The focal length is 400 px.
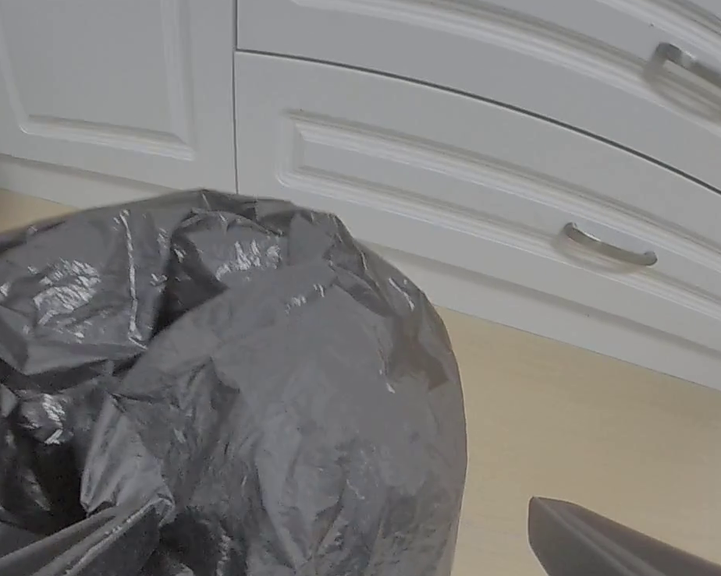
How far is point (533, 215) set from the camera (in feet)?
1.244

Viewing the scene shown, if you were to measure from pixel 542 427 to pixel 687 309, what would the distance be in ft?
0.725

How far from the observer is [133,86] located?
0.374 m

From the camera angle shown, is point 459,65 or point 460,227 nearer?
point 459,65

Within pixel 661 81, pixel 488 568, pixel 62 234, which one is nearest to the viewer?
pixel 62 234

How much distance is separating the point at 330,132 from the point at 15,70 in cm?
42.9

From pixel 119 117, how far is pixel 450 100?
14.35 inches

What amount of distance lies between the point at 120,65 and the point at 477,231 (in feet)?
1.370

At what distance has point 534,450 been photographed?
1.283 feet

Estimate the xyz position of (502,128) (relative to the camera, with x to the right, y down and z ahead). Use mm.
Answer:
(123, -138, 331)

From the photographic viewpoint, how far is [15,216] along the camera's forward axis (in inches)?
20.13

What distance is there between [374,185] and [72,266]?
12.17 inches

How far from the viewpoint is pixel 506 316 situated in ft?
1.613

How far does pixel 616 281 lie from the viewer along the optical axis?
15.82 inches

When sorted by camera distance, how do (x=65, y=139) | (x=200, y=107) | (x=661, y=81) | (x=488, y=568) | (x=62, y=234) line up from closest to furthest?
(x=62, y=234) → (x=661, y=81) → (x=488, y=568) → (x=200, y=107) → (x=65, y=139)

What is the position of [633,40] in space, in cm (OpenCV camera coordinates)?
(21.3, -19.3, 25.3)

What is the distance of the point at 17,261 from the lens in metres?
0.133

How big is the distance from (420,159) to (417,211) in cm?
5.8

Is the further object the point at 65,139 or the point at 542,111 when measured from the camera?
the point at 65,139

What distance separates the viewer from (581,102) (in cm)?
29.8

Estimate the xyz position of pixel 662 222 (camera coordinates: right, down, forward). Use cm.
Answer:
(29.7, -6.6, 34.5)

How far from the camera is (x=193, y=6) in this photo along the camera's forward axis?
309 millimetres

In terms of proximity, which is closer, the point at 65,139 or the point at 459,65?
the point at 459,65
